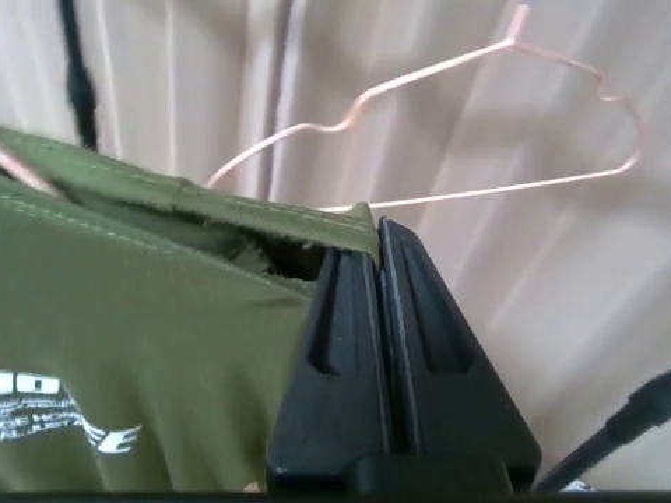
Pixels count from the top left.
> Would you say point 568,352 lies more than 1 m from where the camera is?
No
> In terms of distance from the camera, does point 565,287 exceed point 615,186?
Yes
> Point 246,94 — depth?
Roughly 0.692 m
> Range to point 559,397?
Roughly 0.830 m
